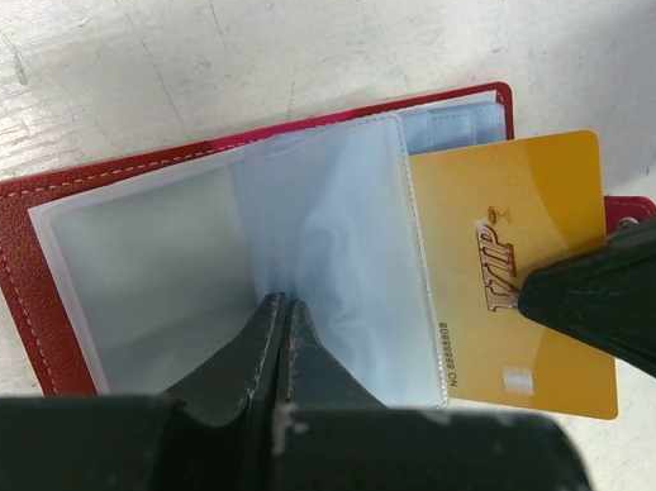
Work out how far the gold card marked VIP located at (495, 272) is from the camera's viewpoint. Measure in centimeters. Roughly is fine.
15
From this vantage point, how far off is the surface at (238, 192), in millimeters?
140
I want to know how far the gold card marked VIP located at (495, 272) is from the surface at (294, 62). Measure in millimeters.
83
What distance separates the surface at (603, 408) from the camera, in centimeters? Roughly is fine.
14
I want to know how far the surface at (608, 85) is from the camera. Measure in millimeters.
187
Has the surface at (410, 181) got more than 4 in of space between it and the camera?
Yep.
